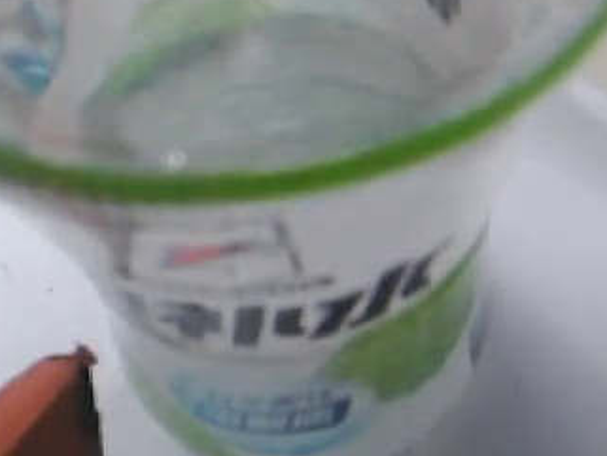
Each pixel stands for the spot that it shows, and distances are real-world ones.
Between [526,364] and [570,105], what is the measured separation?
0.065 metres

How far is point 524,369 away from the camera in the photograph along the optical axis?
20.4cm

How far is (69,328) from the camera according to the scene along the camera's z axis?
0.213m

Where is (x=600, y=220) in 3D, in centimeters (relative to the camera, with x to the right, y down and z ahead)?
(7.0, -0.2, 21.7)

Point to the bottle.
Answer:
(260, 31)

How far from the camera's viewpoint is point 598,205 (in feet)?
0.718

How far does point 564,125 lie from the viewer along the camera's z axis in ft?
0.732

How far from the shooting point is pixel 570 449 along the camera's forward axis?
0.197 metres

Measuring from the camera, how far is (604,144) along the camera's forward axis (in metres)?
0.220

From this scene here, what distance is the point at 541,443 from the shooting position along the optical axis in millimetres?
197

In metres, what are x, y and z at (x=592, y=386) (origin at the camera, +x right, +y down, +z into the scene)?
(0.063, 0.034, 0.201)

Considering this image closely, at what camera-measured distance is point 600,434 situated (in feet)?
0.648
